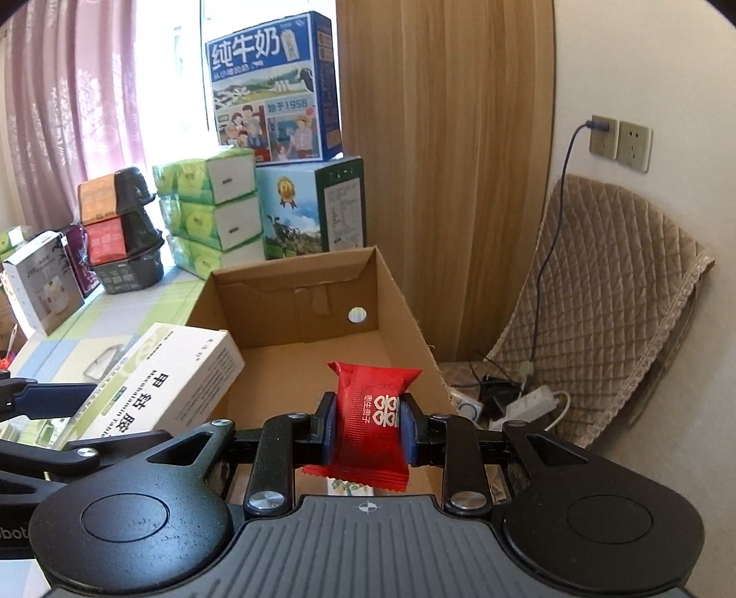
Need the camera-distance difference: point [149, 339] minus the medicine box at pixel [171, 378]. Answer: ~0.029m
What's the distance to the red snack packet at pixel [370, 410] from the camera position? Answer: ~0.130m
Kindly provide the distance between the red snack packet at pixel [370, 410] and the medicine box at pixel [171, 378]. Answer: ~0.096m
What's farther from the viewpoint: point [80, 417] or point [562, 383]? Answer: Point [562, 383]
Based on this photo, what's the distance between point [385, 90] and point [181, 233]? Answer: ~0.495m
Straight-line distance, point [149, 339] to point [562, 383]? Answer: ~0.716m
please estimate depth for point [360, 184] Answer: ~0.589m
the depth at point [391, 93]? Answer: ~0.580m
